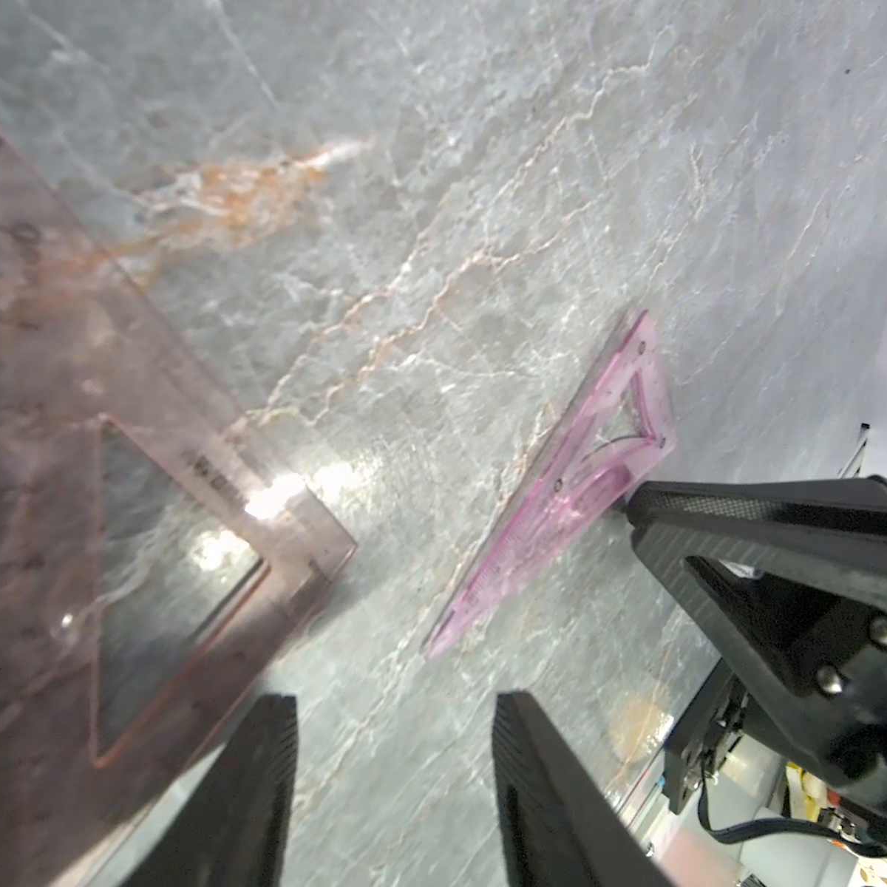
**Camera's view: is leftward or rightward the way to push the pink triangle ruler near (580, 478) so it ends up touching the purplish triangular ruler near (72, 371)?**
Leftward.

**If the centre marker had to be moved to sit on the purplish triangular ruler near (72, 371), should the marker go right or left?**
Left.

**Splitting the image down the middle, would the left piece hold more or less of the pink triangle ruler near (580, 478) than the right piece?**
Less.

